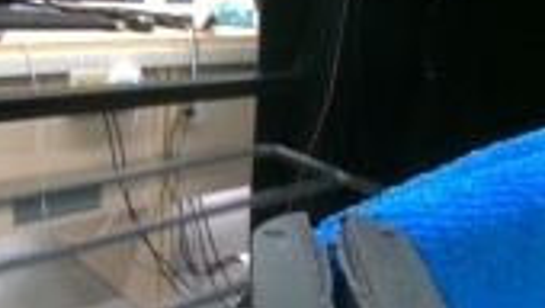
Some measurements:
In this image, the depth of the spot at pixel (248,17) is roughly 1.92 metres.
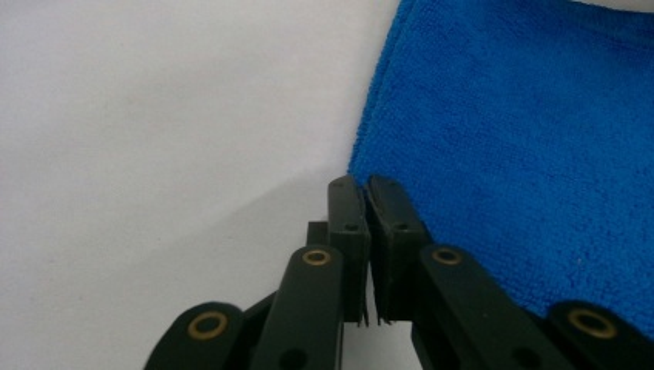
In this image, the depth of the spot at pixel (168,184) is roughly 0.11 metres.
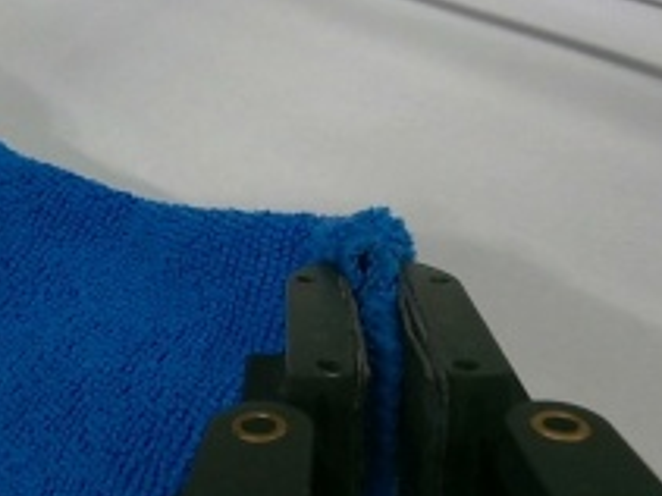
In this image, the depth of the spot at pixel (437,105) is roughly 0.16 metres.
